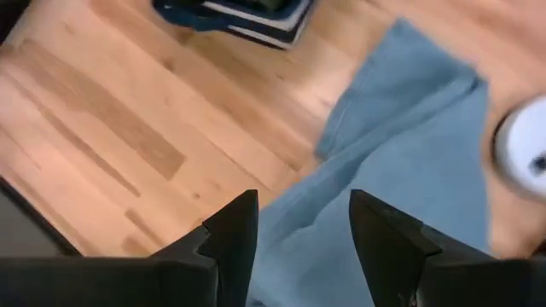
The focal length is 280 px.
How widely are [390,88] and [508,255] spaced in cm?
26.2

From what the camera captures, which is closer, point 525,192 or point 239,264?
point 239,264

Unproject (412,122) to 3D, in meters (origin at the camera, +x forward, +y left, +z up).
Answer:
(0.345, -0.171, 0.042)

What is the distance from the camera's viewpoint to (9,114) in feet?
1.648

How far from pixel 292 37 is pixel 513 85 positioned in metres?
0.298

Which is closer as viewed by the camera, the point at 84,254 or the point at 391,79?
the point at 391,79

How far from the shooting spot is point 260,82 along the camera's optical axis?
0.423 meters

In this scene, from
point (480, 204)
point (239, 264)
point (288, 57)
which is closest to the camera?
point (239, 264)

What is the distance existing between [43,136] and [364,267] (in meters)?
0.600

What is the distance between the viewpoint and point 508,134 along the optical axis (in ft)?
1.115

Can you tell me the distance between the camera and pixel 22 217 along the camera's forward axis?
0.475 m

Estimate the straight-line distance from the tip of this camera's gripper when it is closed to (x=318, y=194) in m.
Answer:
0.263

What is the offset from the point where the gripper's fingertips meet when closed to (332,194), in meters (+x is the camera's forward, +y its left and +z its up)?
(0.254, -0.063, -0.032)

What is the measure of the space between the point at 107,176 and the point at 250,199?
45.6 cm

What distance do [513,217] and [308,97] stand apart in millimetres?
311

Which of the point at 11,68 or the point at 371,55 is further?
the point at 11,68

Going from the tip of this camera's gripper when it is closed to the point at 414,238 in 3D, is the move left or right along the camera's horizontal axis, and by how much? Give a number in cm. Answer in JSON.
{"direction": "right", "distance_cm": 2.3}

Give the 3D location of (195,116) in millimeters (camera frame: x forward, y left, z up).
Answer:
(437, 128, 62)

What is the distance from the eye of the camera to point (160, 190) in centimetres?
43.9

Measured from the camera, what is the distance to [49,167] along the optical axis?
478mm

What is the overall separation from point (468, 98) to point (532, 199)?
0.161 m

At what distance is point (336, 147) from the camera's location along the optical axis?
37.9 centimetres

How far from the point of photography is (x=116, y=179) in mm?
454

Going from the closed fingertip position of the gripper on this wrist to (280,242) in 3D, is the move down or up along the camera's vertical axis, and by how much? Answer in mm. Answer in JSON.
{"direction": "down", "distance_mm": 96}

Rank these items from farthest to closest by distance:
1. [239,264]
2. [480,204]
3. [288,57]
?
[288,57], [480,204], [239,264]

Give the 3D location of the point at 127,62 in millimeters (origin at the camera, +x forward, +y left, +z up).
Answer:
(467, 254, 159)

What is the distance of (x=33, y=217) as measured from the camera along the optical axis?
1.550 ft
